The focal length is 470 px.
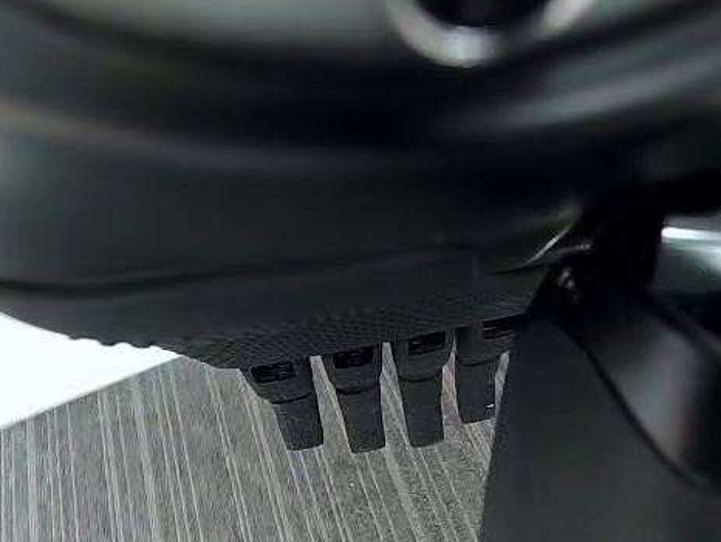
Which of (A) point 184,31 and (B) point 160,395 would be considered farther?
(B) point 160,395

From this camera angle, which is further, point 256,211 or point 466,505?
point 466,505

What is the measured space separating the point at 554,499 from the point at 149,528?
66.2 centimetres

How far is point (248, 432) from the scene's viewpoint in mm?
601

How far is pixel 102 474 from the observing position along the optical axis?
2.038 feet

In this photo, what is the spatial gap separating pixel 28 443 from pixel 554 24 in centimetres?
81.4

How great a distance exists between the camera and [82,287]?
0.065m

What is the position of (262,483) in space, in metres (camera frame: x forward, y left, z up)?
(0.572, 0.122, -0.264)

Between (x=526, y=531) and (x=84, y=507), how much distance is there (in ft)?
2.344

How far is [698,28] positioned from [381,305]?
48 millimetres

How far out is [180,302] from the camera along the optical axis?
68 mm

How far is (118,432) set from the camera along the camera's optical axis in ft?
2.091

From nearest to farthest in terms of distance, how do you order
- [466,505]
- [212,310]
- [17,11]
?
[17,11] < [212,310] < [466,505]

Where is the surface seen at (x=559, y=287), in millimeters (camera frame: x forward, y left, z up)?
(62, -27, -2)

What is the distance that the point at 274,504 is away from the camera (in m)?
0.561

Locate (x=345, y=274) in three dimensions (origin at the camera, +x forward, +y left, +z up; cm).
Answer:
(6.3, 0.2, -0.1)

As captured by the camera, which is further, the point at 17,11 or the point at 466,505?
the point at 466,505

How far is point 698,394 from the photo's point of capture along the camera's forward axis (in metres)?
0.042

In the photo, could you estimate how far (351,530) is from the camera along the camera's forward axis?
531 millimetres

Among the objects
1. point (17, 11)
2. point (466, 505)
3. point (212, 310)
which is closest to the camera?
point (17, 11)

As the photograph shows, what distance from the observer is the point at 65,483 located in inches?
24.76

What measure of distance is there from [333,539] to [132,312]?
21.97 inches

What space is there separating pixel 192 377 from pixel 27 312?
61.7 cm
